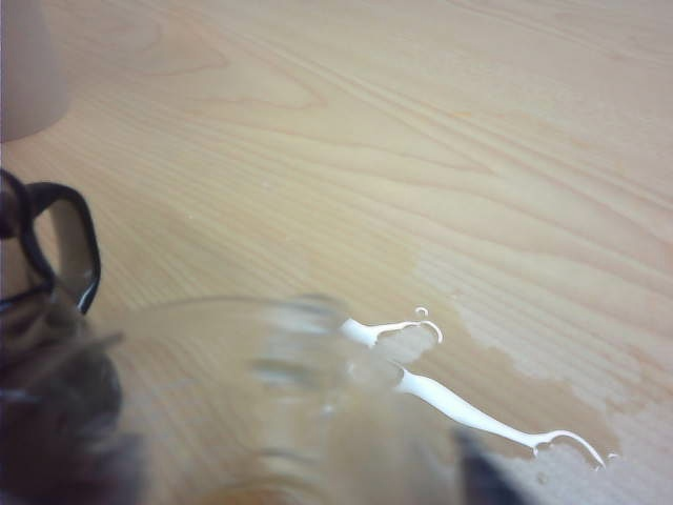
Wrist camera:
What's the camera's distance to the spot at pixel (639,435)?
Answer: That's 11.7 cm.
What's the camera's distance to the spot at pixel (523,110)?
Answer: That's 22.7 cm.
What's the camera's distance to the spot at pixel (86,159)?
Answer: That's 20.6 cm.
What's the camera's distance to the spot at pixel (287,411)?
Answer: That's 11.8 cm.
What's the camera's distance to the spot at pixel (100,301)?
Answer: That's 15.1 cm.
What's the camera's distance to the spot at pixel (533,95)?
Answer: That's 23.7 cm.
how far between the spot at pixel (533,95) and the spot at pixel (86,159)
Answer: Roughly 21.0 cm.
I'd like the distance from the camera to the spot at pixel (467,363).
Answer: 13.2 cm, roughly.
